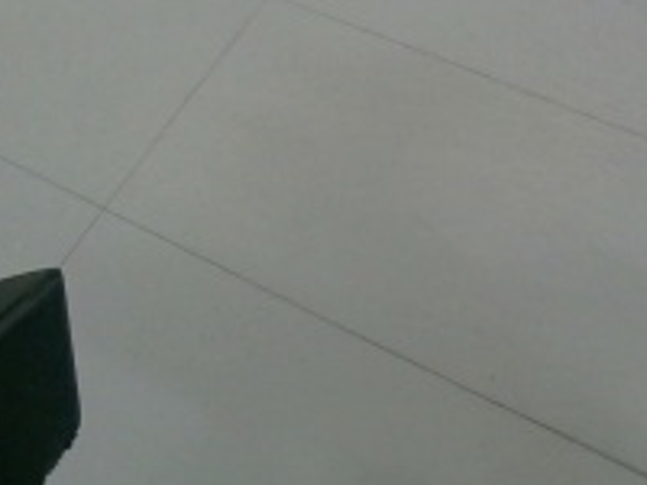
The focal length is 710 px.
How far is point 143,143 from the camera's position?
0.216 metres

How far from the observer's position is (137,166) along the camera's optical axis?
21.3cm

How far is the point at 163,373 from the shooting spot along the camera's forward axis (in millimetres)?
184

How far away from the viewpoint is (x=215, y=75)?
0.225m

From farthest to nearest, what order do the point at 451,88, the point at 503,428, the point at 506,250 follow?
the point at 451,88
the point at 506,250
the point at 503,428

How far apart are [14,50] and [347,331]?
0.147 meters

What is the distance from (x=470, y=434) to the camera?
0.172 m

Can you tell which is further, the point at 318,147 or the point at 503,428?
the point at 318,147

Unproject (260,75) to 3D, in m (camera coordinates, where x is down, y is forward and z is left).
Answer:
(-0.052, 0.224, 0.020)

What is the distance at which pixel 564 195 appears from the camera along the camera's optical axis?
0.199 meters

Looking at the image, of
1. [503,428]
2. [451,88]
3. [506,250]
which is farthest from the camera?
[451,88]

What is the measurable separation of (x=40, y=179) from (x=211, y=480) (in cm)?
10.4

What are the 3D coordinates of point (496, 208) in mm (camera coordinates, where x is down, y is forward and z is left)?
(-10, 199, -49)

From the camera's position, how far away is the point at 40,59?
0.764 feet

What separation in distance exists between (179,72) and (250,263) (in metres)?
0.072

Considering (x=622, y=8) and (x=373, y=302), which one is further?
(x=622, y=8)

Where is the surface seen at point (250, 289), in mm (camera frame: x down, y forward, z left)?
(13, 193, 20)

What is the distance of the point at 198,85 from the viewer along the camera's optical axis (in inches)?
8.84

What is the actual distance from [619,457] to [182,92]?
6.42 inches

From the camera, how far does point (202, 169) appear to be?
0.210 meters

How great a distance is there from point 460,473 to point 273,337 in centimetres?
5.9

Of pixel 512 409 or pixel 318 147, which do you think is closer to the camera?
pixel 512 409

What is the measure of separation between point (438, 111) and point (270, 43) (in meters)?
0.060
